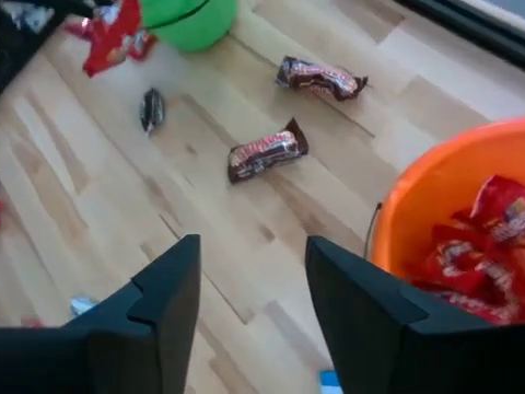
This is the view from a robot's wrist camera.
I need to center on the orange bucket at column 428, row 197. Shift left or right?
Right
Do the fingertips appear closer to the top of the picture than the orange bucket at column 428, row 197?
No
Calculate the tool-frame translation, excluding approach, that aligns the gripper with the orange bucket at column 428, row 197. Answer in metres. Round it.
0.13 m to the right, then 0.03 m down
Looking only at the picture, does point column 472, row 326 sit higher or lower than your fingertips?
Lower
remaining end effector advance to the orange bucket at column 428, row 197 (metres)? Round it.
0.14 m
